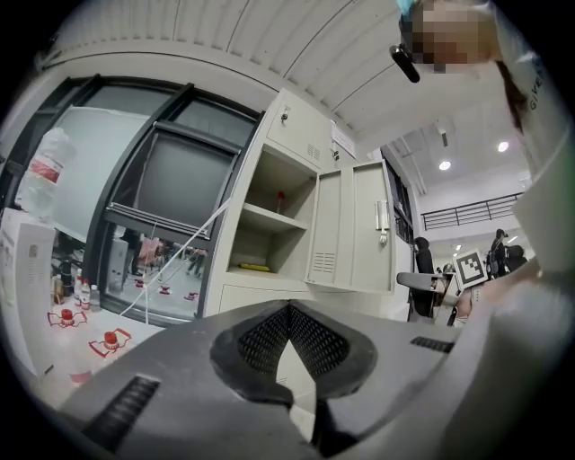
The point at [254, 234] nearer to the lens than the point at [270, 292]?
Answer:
No.
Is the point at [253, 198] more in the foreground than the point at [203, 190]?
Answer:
Yes.
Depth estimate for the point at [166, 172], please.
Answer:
0.88 m.
